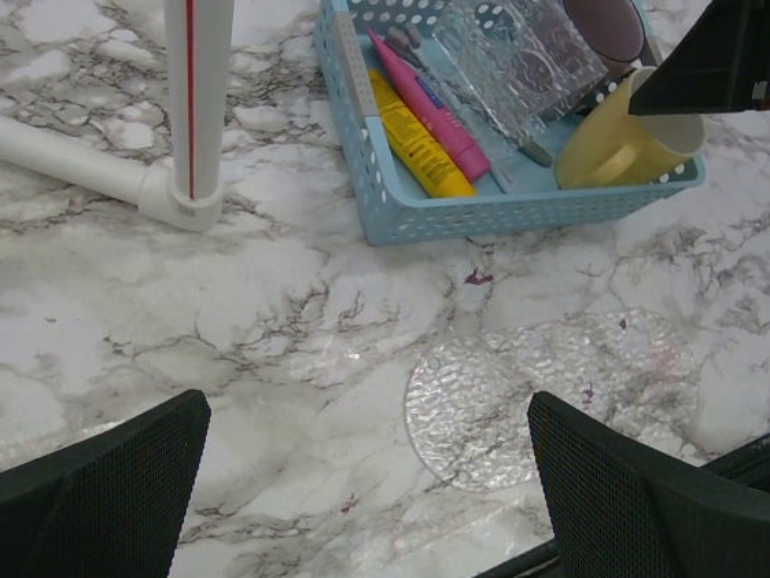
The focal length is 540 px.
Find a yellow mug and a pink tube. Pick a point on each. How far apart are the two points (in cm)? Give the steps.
Yellow mug: pixel (616, 147), depth ≈ 41.2 cm
Pink tube: pixel (412, 88), depth ≈ 42.7 cm
Offset across the image ≈ 16.6 cm
Depth offset = 42.7 - 41.2 = 1.5 cm
Total distance = √(offset across the image² + depth offset²) = √(16.6² + 1.5²) = 16.7 cm
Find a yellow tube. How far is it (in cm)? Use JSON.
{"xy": [412, 143], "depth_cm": 41.8}
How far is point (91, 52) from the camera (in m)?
0.37
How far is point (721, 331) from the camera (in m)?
0.52
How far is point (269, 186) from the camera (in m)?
0.39
